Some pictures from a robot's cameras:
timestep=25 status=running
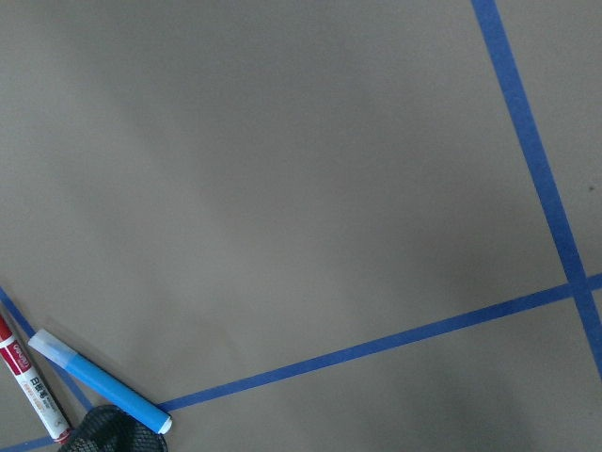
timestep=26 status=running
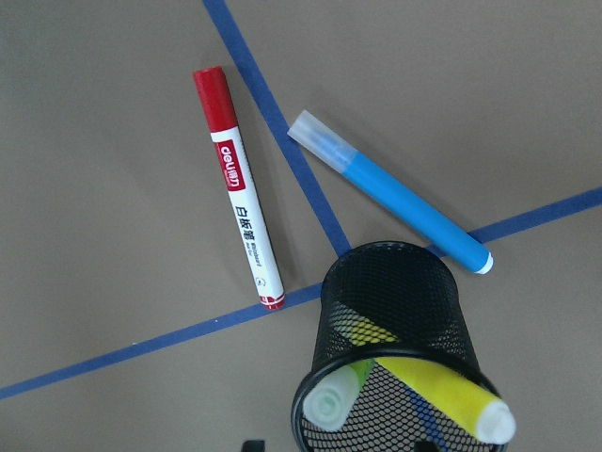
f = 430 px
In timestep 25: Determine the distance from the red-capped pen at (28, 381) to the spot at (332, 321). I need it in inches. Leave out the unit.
10.9
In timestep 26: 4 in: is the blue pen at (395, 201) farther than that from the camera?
Yes.
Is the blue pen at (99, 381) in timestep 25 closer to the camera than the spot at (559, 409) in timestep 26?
No.
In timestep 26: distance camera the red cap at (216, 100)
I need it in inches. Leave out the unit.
8.6
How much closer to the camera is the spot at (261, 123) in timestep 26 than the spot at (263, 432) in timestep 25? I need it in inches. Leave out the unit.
4.7
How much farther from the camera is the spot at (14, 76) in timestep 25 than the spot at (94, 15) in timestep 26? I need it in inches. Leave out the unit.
2.3
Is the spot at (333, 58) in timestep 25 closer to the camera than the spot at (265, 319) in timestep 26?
Yes.
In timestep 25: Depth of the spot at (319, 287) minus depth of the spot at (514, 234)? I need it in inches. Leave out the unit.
1.5
